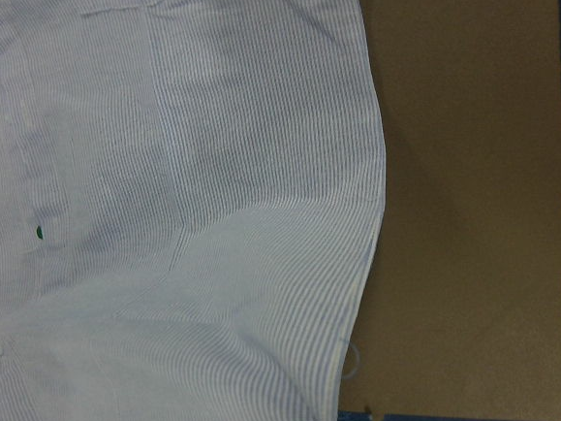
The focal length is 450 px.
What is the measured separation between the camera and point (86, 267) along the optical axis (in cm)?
34.4

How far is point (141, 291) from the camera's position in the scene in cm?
31.3

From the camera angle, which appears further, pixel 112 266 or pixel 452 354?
pixel 112 266

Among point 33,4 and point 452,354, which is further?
point 33,4

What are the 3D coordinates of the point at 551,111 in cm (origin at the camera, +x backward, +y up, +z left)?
(-24.7, 5.6, -15.3)

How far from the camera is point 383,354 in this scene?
297mm

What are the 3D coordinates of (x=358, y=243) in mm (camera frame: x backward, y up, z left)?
(-263, -20, -46)

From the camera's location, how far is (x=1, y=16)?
13.41 inches

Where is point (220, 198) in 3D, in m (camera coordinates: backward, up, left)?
(-0.309, 0.008, 0.041)

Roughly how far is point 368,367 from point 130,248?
189mm

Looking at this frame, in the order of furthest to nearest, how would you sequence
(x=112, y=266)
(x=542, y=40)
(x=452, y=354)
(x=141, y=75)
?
1. (x=112, y=266)
2. (x=141, y=75)
3. (x=452, y=354)
4. (x=542, y=40)

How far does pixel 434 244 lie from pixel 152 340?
182 mm

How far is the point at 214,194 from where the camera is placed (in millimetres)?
310

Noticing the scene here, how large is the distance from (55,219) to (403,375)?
277mm

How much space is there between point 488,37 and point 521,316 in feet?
0.546

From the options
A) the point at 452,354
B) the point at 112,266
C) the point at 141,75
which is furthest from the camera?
the point at 112,266

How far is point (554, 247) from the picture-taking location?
0.258 m

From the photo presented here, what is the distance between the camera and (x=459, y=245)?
0.273 meters

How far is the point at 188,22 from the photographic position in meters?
0.297

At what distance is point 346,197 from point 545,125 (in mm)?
120

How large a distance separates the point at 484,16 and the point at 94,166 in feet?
0.904

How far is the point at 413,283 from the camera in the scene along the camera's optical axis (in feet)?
0.934
